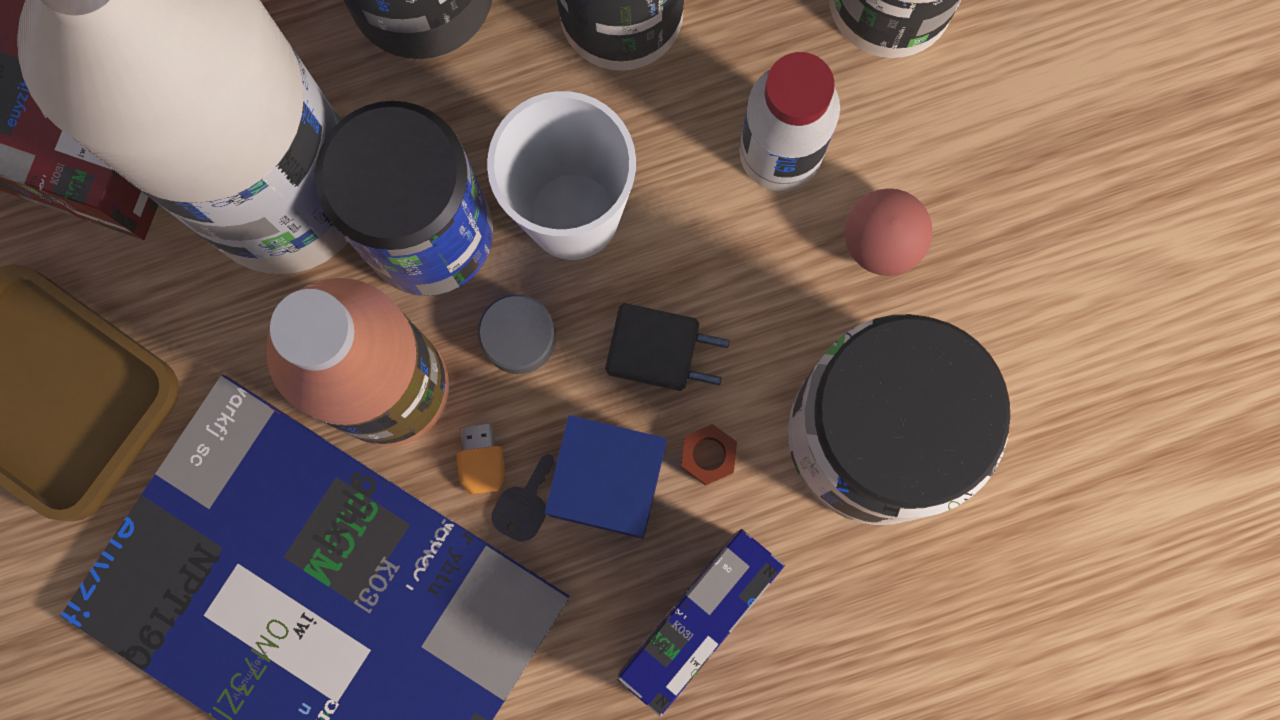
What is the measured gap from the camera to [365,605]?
0.781 metres

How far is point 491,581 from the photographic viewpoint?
0.782 meters

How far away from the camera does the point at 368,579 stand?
78.3 cm

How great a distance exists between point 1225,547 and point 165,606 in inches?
20.32

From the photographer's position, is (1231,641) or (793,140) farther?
(1231,641)

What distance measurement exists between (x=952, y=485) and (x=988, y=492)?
0.395 ft

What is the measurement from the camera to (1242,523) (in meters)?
0.794

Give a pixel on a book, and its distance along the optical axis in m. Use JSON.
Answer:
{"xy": [307, 583], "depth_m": 0.783}

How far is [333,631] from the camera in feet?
2.557

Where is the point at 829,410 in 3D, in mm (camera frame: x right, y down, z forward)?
(81, 21, 689)

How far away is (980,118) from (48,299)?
1.569 feet

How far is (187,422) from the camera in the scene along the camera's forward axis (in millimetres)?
805

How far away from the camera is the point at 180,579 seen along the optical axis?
78.3 cm

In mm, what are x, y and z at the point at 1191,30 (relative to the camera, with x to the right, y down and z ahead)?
(282, -168, 828)

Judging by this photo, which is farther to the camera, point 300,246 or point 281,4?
point 281,4

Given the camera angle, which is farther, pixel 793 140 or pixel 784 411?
pixel 784 411

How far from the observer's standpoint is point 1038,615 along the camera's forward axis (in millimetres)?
789

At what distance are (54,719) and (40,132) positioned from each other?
0.282 m

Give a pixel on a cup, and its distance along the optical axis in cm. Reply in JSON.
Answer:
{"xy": [563, 171], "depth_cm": 81.1}
